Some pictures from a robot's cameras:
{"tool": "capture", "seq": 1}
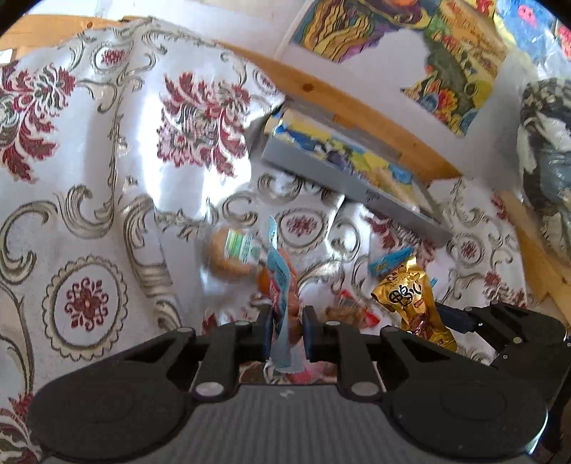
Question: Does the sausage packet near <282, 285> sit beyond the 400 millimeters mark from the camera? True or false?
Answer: False

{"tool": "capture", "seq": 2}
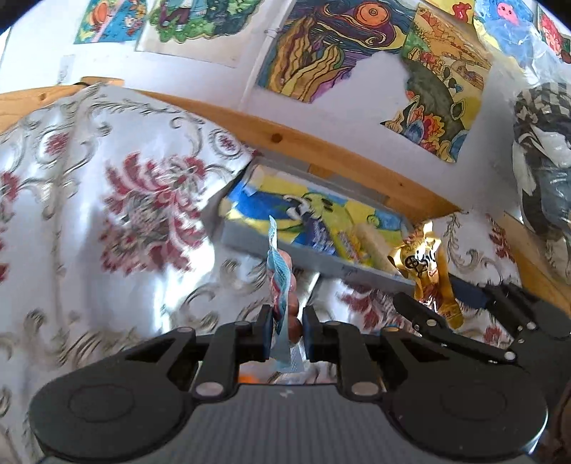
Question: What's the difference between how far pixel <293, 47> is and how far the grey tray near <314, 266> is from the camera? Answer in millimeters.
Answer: Depth difference is 108 millimeters.

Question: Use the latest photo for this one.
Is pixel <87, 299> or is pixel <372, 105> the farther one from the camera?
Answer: Pixel <372, 105> sits farther back.

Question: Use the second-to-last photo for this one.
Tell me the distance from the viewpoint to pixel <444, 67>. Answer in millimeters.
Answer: The depth is 480 millimeters.

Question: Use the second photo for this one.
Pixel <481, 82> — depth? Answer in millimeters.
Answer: Maybe 456 millimeters.

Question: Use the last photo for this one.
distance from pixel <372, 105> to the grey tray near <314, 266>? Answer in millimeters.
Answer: I get 419 millimeters.

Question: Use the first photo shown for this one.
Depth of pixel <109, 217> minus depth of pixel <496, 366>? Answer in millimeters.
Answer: 70 millimeters more distance.

